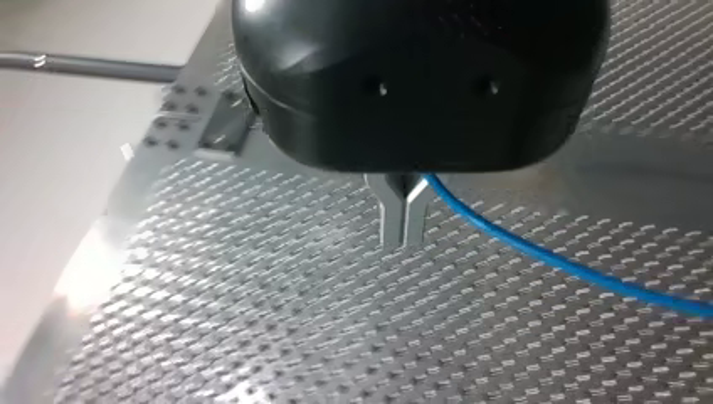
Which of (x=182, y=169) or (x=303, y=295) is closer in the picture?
(x=303, y=295)

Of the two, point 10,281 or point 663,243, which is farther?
point 10,281

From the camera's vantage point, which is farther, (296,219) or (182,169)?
(182,169)

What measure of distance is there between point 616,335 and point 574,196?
0.15 m

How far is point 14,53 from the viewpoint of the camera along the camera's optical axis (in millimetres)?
781

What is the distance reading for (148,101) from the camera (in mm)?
697

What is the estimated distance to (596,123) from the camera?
0.57 meters

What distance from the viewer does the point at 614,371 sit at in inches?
16.74

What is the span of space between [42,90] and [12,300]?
33.8 centimetres

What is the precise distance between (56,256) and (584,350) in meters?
0.54

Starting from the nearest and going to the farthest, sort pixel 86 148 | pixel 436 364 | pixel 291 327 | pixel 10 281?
pixel 436 364, pixel 291 327, pixel 10 281, pixel 86 148

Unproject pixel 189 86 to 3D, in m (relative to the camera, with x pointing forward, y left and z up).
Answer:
(0.670, 0.227, 0.172)

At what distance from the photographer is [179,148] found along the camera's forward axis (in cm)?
61.3

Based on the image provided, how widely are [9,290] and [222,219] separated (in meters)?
0.23

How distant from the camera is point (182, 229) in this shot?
54.7 centimetres

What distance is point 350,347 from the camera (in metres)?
0.46

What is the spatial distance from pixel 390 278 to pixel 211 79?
1.236ft

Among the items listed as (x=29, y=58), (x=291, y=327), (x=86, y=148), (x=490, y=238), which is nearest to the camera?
(x=291, y=327)

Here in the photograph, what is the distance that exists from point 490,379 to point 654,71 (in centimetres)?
43.1

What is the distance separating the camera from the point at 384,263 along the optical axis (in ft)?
1.65

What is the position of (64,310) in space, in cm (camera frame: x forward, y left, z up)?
(50.7, 29.4, -9.1)

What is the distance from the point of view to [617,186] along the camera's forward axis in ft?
1.73

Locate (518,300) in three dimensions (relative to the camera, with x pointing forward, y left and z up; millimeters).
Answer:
(467, -143, -75)
